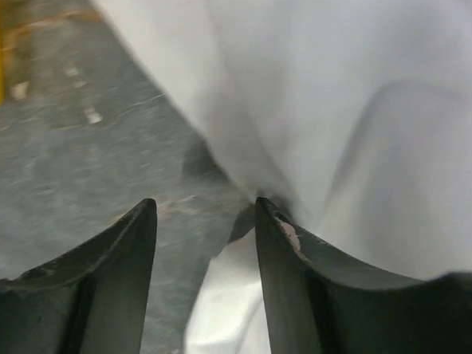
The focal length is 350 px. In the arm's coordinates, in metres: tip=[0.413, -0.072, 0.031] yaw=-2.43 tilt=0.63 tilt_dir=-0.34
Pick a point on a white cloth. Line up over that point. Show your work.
White cloth: at (350, 79)
Going straight down, the gripper lands at: (217, 191)
Error right in the picture ~ 0.053 m
Error up in the picture ~ 0.054 m
Picture right, in the arm's axes = (cos(yaw), sin(yaw)) = (cos(-2.43), sin(-2.43)) = (-0.757, -0.653)
Picture up, in the arm's axes = (-sin(yaw), cos(yaw)) = (0.653, -0.757)
Move = error right * picture right + error up * picture up = 0.053 * (-0.757, -0.653) + 0.054 * (0.653, -0.757) = (-0.005, -0.075) m
Target = tip + move = (0.413, -0.072) + (-0.005, -0.075) = (0.408, -0.147) m
Distance to move = sqrt((-0.005)**2 + (-0.075)**2) = 0.075 m
Lined up before moving (within 0.02 m)? 0.075 >= 0.02, so no
